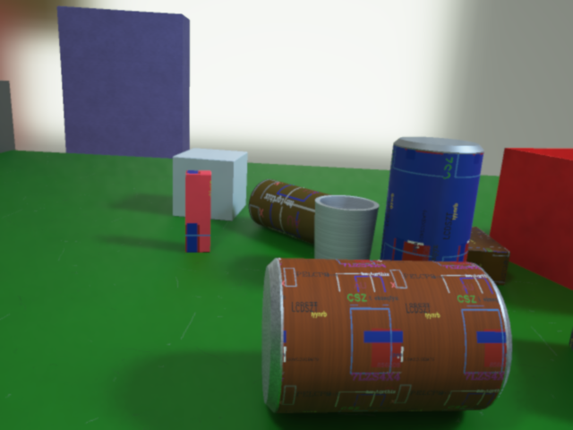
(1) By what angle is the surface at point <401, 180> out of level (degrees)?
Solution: 90
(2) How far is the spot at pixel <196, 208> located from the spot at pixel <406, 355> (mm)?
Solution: 277
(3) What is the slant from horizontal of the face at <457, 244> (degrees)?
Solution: 90
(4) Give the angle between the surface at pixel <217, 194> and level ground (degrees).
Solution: 90
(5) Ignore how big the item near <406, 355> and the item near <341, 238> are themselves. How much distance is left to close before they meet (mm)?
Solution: 106
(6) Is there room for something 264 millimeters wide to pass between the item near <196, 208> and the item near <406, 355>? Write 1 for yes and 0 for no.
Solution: 0
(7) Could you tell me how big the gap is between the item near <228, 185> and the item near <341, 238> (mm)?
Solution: 158
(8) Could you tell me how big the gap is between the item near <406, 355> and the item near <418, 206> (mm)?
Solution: 72
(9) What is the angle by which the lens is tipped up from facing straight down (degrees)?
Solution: 75
